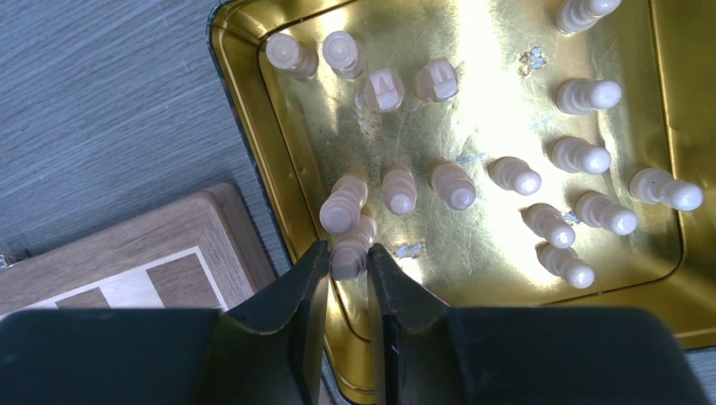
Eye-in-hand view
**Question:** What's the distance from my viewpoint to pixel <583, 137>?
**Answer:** 168 mm

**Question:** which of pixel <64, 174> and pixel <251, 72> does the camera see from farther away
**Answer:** Pixel <64, 174>

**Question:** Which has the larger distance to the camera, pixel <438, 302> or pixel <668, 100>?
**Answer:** Pixel <668, 100>

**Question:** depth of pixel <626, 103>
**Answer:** 162 mm

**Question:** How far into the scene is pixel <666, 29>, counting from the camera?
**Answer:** 149 mm

